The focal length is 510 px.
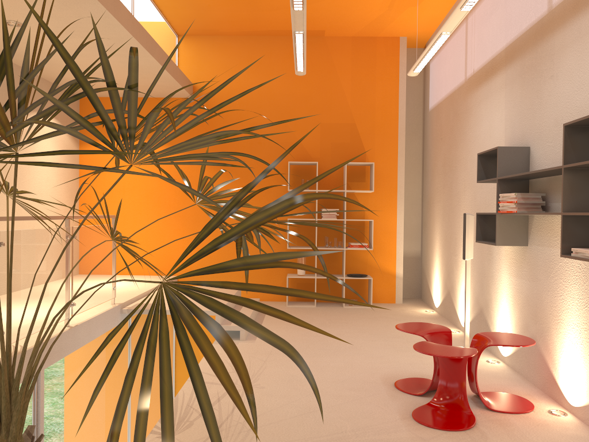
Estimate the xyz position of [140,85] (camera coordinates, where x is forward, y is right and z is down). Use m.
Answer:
(6.73, -2.04, -1.79)

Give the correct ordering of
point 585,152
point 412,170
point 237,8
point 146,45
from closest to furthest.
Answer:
1. point 585,152
2. point 146,45
3. point 237,8
4. point 412,170

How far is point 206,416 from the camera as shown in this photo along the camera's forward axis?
3.47 ft

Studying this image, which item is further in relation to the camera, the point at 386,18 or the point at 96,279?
the point at 386,18

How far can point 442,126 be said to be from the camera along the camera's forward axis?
667 centimetres

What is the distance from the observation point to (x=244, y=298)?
1230 millimetres

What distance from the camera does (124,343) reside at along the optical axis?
1285 mm

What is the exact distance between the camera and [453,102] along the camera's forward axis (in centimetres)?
616

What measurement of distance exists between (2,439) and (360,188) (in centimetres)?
587

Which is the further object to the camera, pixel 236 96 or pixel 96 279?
pixel 96 279

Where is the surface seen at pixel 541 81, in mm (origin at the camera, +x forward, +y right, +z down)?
(3857, 1868, -1055)

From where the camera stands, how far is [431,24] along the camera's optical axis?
22.5ft

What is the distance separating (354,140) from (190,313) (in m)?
6.42

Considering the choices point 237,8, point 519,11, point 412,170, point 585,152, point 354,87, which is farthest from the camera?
point 412,170

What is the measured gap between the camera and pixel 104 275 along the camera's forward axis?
483 centimetres

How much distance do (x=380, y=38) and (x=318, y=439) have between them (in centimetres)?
599

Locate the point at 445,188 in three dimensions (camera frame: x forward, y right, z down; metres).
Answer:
(6.46, 1.91, -0.41)

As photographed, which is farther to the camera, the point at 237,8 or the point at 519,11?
the point at 237,8

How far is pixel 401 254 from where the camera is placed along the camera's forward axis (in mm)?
7394

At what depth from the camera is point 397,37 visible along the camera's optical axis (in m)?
7.35

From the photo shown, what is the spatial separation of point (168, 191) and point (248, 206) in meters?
4.55

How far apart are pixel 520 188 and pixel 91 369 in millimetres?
3984

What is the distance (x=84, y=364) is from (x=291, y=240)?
11.8 ft
